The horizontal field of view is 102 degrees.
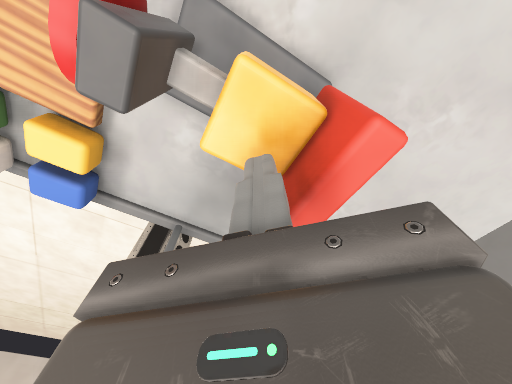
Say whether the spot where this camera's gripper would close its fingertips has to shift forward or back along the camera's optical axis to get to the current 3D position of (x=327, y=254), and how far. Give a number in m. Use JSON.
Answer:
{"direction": "back", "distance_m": 0.096}

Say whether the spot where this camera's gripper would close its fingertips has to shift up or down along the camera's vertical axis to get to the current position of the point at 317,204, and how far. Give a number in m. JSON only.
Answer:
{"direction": "down", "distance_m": 0.026}

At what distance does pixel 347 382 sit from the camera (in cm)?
3.5

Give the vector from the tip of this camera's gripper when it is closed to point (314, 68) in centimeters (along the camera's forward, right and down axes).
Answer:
(12.2, 7.3, -14.5)

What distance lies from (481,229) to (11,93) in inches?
34.40

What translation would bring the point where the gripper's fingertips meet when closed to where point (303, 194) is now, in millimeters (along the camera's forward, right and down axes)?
(-5, 29, 20)

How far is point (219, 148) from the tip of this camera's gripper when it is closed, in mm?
46

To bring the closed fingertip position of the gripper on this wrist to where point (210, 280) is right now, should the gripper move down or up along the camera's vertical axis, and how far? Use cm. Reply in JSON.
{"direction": "down", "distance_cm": 4.3}

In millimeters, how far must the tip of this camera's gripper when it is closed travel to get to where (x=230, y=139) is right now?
40

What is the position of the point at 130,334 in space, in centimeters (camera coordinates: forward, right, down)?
(5.2, -3.1, 3.6)

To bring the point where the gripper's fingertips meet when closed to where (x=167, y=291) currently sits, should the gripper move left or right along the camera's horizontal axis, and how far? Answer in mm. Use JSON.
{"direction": "left", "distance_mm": 30}

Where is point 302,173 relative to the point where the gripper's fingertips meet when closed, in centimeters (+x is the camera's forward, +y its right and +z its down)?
(0.9, 3.2, 0.3)

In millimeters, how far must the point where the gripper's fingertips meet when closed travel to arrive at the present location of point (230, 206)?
272

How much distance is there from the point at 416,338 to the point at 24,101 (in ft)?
1.56

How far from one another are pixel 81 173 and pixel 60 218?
1848 mm

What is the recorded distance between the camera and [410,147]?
1.106ft

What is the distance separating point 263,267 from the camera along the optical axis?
5.8cm

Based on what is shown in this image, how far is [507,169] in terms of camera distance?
0.36 m

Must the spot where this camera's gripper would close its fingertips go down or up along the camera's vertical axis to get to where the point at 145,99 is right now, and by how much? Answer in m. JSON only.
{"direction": "up", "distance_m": 0.049}

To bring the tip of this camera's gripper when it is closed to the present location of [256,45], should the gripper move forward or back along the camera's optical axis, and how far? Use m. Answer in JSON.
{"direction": "forward", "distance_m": 0.092}
